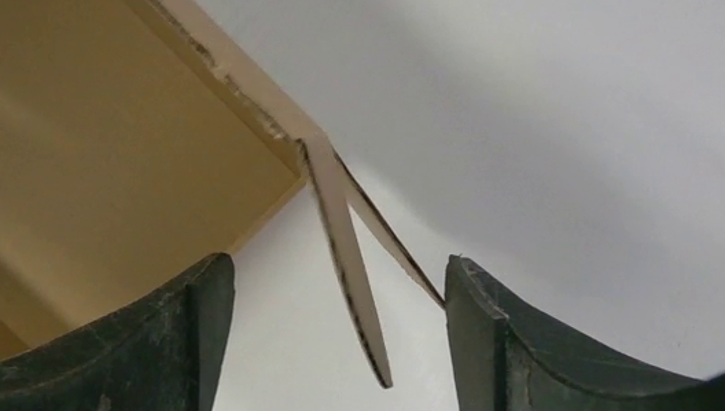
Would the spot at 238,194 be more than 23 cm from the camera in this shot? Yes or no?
Yes.
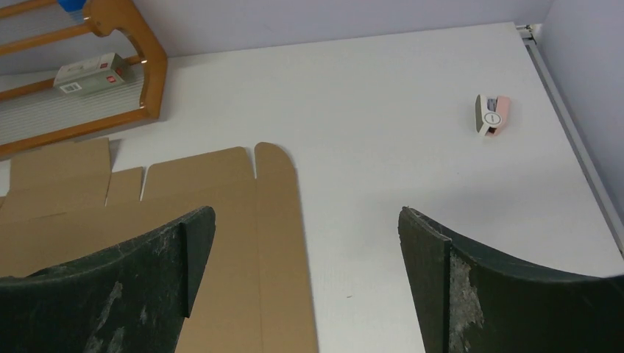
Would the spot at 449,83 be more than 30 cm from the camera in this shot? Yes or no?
Yes.
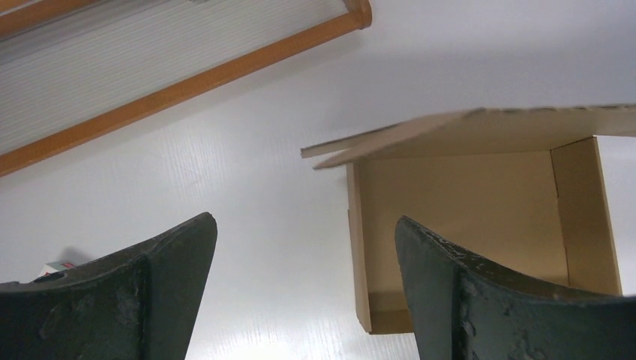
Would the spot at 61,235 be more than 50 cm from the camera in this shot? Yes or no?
No.
